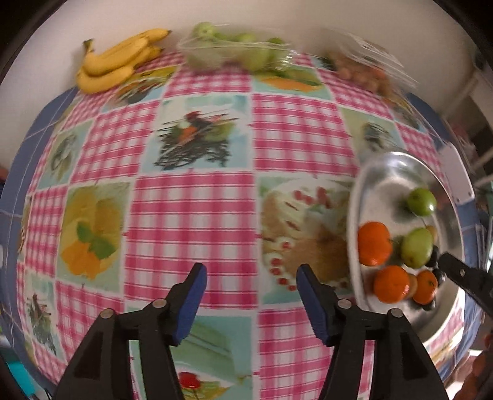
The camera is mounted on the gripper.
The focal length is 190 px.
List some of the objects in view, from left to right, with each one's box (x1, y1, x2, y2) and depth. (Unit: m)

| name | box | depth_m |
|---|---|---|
| green apple | [238, 47, 270, 72] | 0.199 |
| orange fruit | [358, 222, 393, 266] | 0.125 |
| orange fruit | [373, 265, 410, 304] | 0.121 |

